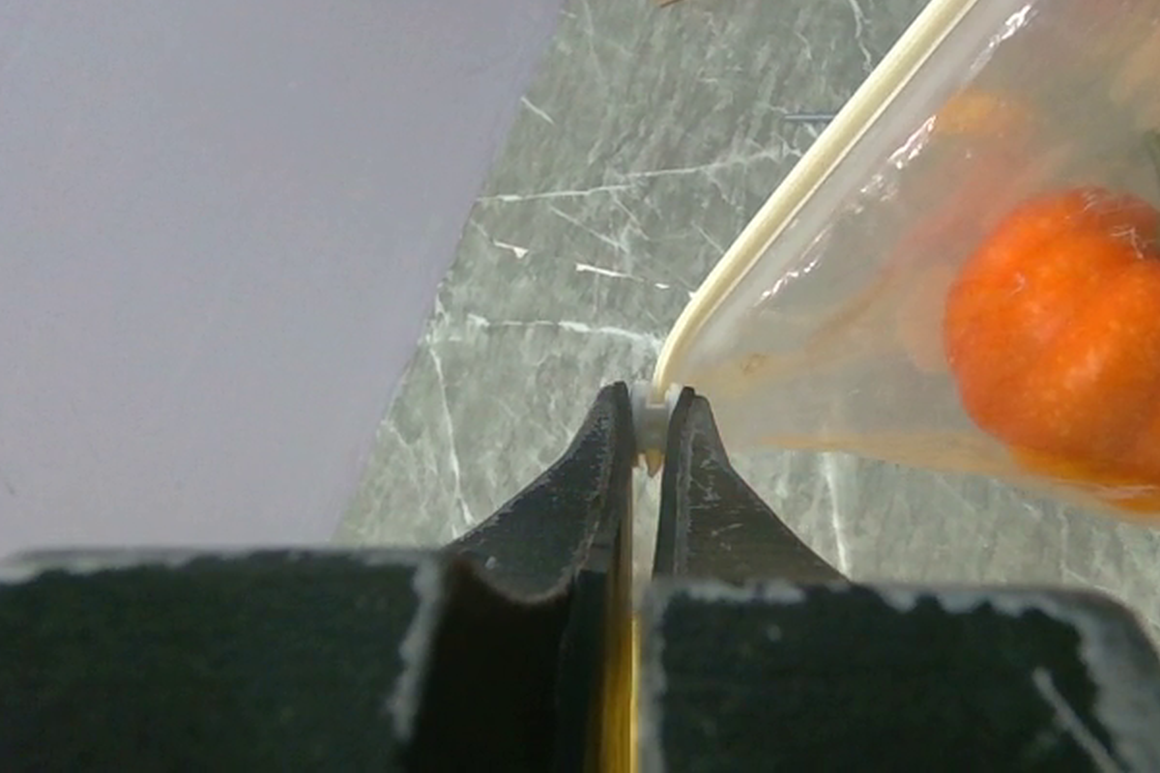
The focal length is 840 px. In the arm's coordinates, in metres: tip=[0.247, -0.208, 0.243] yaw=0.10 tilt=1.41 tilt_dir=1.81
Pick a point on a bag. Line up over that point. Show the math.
Bag: at (1118, 279)
Going straight down, the gripper lands at: (1078, 584)
Error right in the picture ≈ 0.069 m
Error up in the picture ≈ 0.022 m
Picture right, in the arm's axes = (cos(yaw), sin(yaw)) = (cos(0.10), sin(0.10)) = (0.995, 0.100)
Picture up, in the arm's axes = (-sin(yaw), cos(yaw)) = (-0.100, 0.995)
Move = error right × picture right + error up × picture up = 0.069 × (0.995, 0.100) + 0.022 × (-0.100, 0.995) = (0.066, 0.029) m
Goal = tip + move = (0.247, -0.208) + (0.066, 0.029) = (0.313, -0.179) m
Distance to move = √(0.066² + 0.029²) = 0.072 m
Lined up before moving (within 0.02 m)? 0.072 ≥ 0.02, so no
